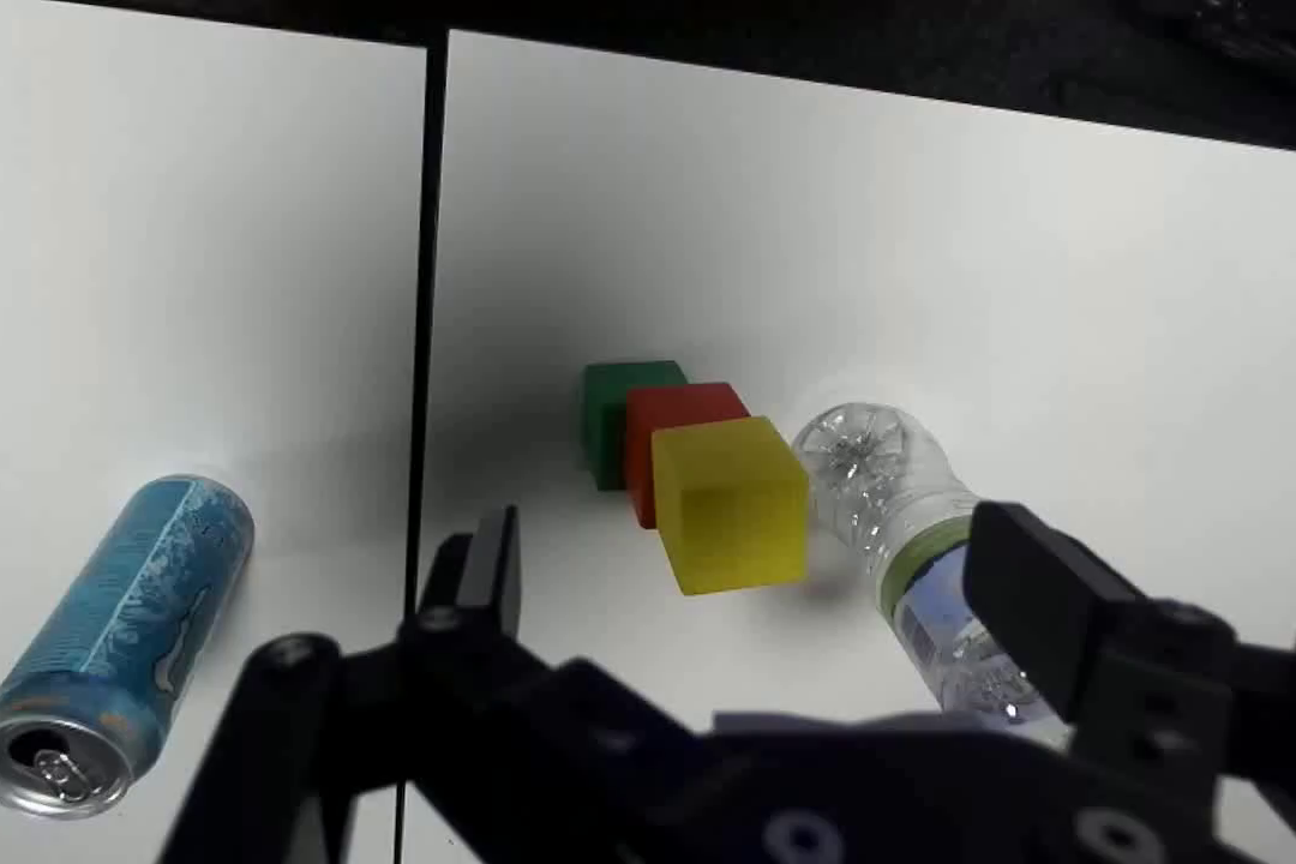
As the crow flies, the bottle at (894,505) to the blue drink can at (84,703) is 35.0 cm.
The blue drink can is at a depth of 30.2 cm.
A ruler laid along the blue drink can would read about 17.0 cm.
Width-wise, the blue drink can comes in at 6.2 cm.
